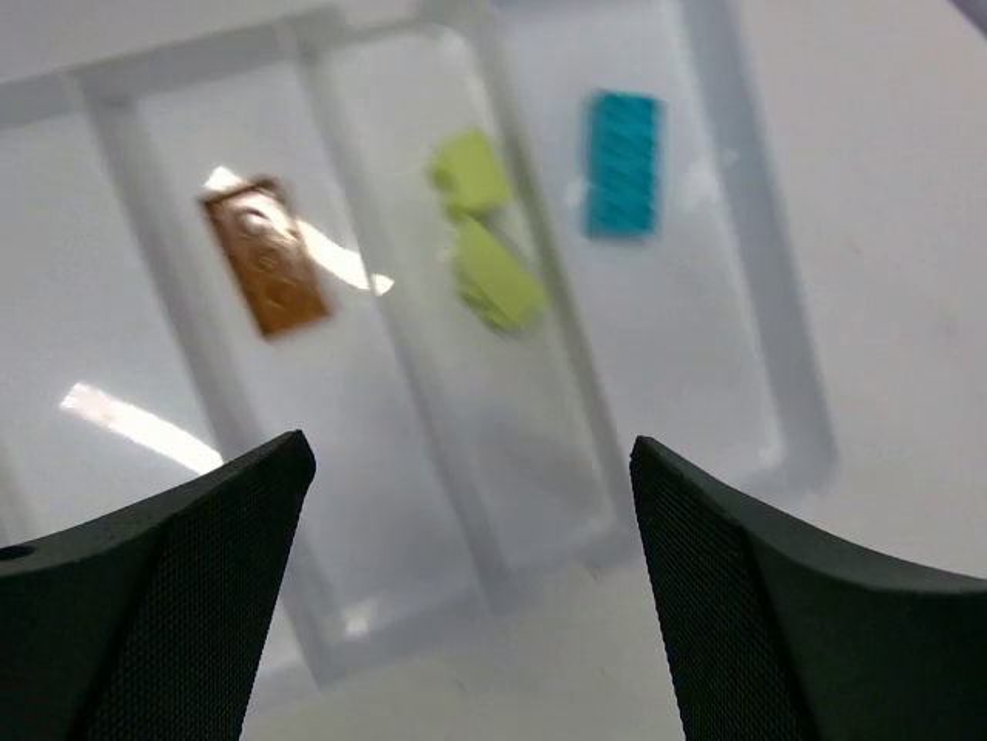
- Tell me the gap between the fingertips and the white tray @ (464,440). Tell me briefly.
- Around 5.6 inches, I'd say.
